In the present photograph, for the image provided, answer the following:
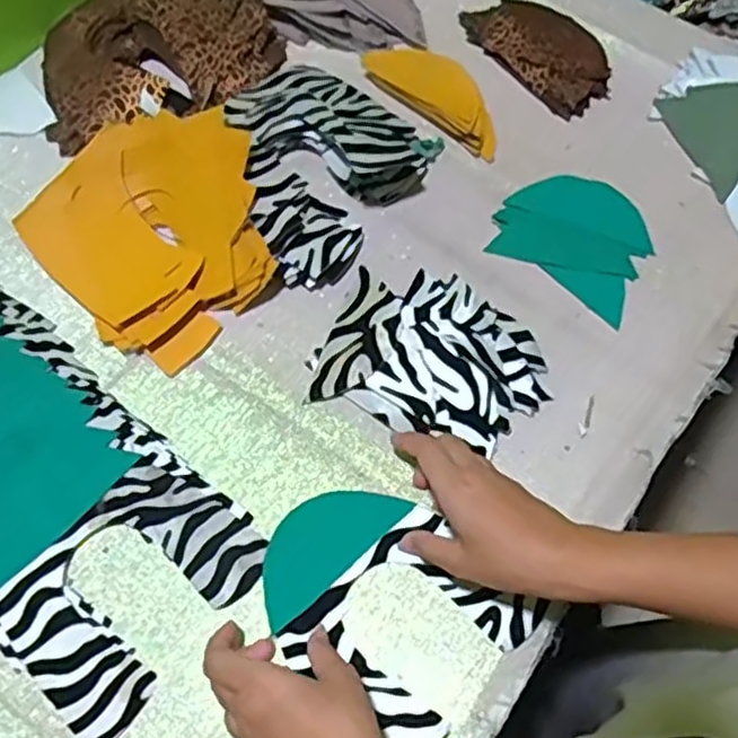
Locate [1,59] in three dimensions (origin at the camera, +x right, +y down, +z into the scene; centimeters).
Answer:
(-31.8, -26.8, 66.4)

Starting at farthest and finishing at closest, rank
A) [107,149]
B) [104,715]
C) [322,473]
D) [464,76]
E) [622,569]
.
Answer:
1. [464,76]
2. [107,149]
3. [322,473]
4. [104,715]
5. [622,569]

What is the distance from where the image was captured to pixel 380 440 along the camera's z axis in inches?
20.95

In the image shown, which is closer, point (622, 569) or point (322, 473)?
point (622, 569)

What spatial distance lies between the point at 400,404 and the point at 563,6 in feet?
1.348

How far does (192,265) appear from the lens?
0.569 meters

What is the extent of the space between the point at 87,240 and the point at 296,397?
0.629ft

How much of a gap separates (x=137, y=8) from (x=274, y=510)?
1.486 ft

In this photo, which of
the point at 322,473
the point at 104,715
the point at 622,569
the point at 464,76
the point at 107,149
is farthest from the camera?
the point at 464,76

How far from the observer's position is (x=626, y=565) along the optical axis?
0.402 m

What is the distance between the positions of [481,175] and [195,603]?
15.42 inches

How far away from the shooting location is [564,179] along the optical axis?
623 mm

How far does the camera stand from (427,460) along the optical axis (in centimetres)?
47.0

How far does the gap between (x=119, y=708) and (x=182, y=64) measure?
19.87 inches

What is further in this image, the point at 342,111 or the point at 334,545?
the point at 342,111

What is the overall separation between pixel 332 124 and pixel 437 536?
325 mm

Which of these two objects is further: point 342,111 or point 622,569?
point 342,111

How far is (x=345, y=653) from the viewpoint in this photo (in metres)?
0.473

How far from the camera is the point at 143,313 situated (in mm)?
550

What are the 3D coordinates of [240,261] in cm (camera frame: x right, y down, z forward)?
(-9.2, -7.8, 55.3)

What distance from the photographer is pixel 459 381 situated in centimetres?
53.0

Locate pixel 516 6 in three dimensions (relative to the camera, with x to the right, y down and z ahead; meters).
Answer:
(0.131, -0.322, 0.681)

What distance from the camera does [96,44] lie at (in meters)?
0.644
